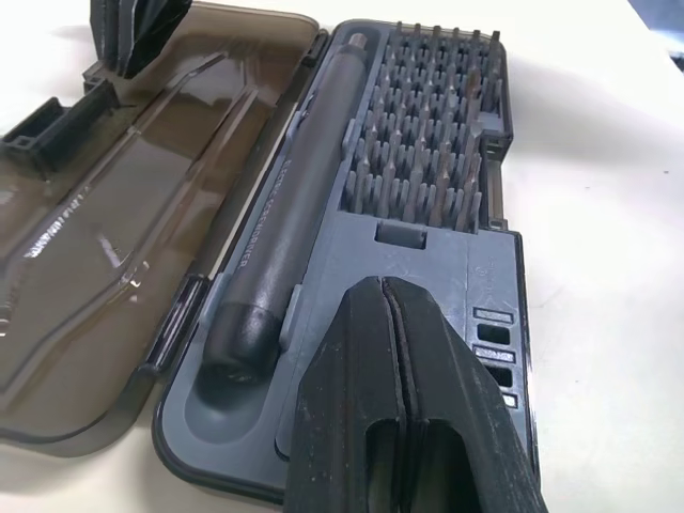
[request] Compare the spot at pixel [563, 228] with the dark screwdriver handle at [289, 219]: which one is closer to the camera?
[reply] I'd say the dark screwdriver handle at [289, 219].
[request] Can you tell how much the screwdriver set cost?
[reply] No, I can't tell its price from the photo.
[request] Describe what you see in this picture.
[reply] An open screwdriver kit with a dark screwdriver and rows of small bits lies on a white surface, with its translucent brownish lid to the left and dark gripper fingers in the foreground.
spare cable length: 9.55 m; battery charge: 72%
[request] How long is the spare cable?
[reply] The spare cable is 9.55 m long.
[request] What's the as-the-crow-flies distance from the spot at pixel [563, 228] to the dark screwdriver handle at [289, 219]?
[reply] Roughly 0.088 meters.
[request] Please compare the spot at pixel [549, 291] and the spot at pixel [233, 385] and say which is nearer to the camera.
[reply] the spot at pixel [233, 385]
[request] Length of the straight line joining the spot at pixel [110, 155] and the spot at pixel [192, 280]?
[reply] The distance is about 0.067 meters.
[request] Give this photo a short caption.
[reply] A gripper poised over an open screwdriver bit set.
